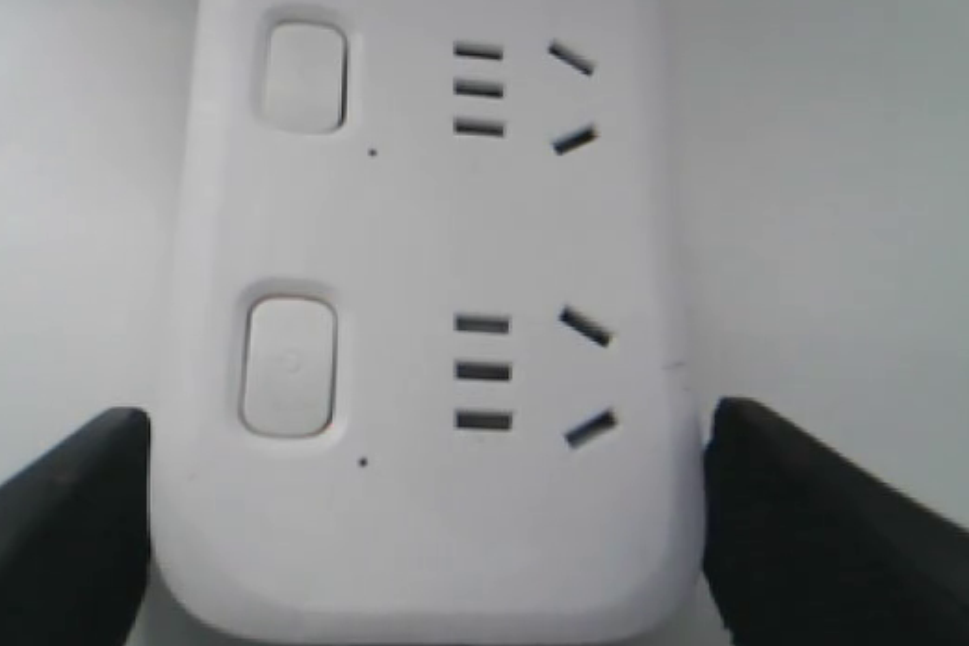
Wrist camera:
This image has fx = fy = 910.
Q1. Report the horizontal and vertical correction that brings the gripper in line with the power strip seen at (424,490). (in meters) Answer in JSON. Positive means left and down.
A1. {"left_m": 0.001, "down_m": -0.006}

Q2. Up or down, and how much, to bring the fingers in line with the end switch seen at (288,364) in the wrist camera picture (meters)? Answer in JSON. Count down as positive.
A2. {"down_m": -0.019}

Q3. Which direction, left or right, aligns the end effector with the end switch seen at (288,364)? Answer in JSON.
A3. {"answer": "left"}

Q4. How far is the end switch seen at (288,364) from me, looking through this camera (meters)? Answer in JSON.
A4. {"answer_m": 0.116}

